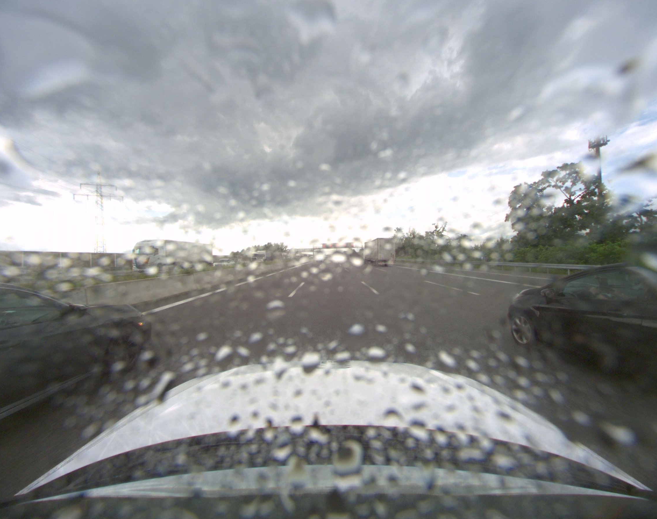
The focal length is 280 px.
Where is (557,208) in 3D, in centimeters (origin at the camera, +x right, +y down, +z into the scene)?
(2911, -644, 3648)

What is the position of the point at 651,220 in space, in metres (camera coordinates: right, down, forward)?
(26.98, -3.24, 24.11)

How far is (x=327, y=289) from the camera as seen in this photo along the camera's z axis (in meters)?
13.1

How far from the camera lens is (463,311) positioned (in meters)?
7.70

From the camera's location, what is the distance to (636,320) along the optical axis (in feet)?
9.78

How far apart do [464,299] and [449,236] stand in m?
58.4

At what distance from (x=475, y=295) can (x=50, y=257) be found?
5014 cm

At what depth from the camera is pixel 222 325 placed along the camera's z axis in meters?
6.39

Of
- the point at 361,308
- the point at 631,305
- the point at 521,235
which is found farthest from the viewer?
the point at 521,235

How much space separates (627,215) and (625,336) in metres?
32.5

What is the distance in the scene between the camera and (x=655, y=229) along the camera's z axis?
24.6 m

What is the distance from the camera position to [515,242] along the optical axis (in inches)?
1373

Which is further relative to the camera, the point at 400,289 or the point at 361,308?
the point at 400,289

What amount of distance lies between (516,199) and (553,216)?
14.2 ft

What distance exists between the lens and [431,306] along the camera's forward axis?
8.41 m

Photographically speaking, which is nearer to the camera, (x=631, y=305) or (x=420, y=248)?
(x=631, y=305)

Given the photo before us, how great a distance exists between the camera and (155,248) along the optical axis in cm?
3269

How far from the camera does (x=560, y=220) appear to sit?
106ft

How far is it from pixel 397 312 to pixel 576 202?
38503 millimetres

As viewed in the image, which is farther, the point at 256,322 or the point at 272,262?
the point at 272,262

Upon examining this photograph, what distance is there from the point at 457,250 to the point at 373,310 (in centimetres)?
5095

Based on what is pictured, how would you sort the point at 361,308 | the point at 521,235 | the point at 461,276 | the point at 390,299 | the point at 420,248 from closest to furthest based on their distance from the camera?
the point at 361,308, the point at 390,299, the point at 461,276, the point at 521,235, the point at 420,248

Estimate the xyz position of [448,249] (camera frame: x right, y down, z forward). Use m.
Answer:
(22.94, -1.80, 54.60)
